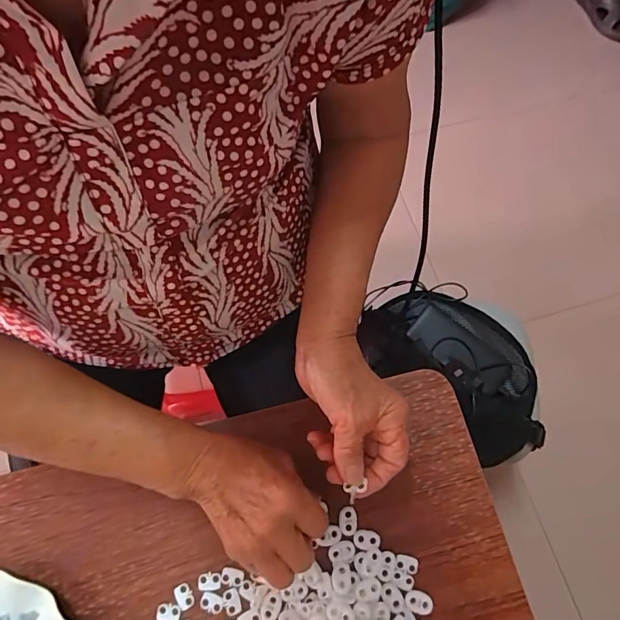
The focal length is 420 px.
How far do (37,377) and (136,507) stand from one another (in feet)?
0.531

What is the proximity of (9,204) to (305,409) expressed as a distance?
0.854ft

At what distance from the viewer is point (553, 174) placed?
1.866 meters

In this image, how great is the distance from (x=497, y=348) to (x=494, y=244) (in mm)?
1777

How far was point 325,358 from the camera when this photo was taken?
30.3 centimetres

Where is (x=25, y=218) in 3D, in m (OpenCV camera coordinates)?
(-0.145, -0.046, 0.221)

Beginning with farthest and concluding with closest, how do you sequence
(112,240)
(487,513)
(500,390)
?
(500,390)
(487,513)
(112,240)

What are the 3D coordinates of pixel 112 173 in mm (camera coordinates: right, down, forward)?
(-104, -72, 229)

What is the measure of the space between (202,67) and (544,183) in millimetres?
2081

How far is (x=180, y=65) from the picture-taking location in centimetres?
20.7

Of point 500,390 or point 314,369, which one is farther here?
point 500,390

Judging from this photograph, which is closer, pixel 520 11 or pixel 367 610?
pixel 367 610

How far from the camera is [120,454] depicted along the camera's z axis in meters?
0.290

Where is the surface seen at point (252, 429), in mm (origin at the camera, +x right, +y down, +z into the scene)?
(-51, 109, 381)

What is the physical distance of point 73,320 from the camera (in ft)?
1.009

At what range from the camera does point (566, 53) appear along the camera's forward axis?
1.709 m

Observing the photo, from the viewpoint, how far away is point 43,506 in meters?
0.374

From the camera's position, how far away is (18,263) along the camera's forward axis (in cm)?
27.2

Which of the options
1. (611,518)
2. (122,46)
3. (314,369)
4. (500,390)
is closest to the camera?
(122,46)

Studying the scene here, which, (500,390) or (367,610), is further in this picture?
(500,390)

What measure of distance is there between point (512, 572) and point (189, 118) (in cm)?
41.7

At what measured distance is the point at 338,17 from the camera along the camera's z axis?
20.6 cm

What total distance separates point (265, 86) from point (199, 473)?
0.831ft
